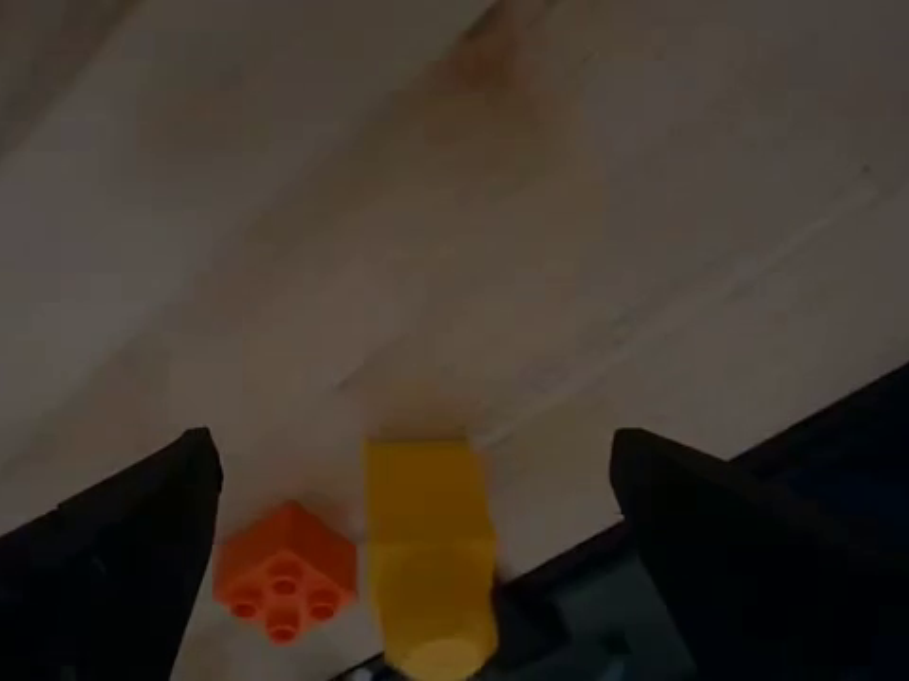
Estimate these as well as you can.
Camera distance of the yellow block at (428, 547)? Around 0.15 m.
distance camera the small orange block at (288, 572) It's about 0.18 m away.
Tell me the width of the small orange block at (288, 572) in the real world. Something like 0.04 m.
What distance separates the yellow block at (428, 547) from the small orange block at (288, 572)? Just about 0.05 m.
